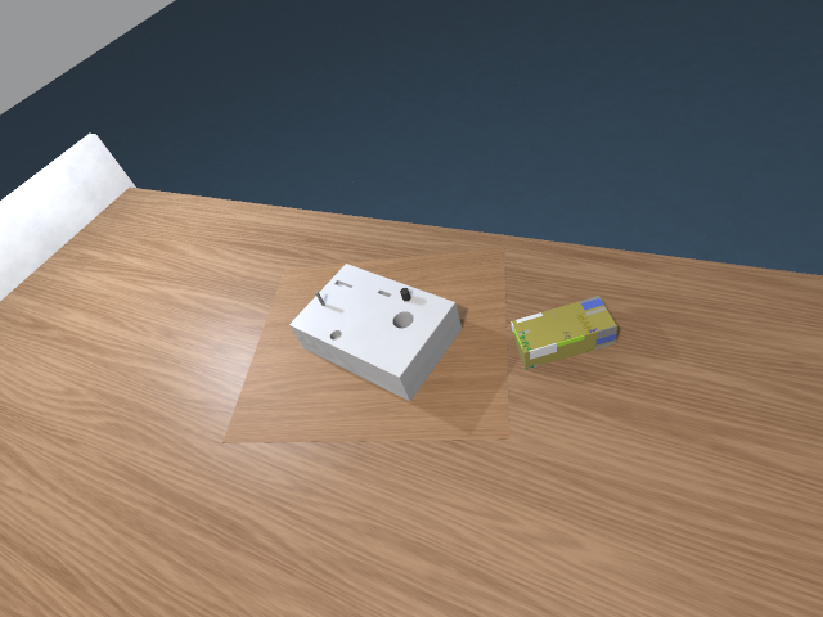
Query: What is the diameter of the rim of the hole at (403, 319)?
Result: 2.5 cm
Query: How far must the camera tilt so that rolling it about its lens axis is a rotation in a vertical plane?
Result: 47 degrees
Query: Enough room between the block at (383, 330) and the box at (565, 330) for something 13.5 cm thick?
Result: no
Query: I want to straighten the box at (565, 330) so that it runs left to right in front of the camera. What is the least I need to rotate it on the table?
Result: 11 degrees
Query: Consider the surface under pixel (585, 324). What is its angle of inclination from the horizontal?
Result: 0 degrees
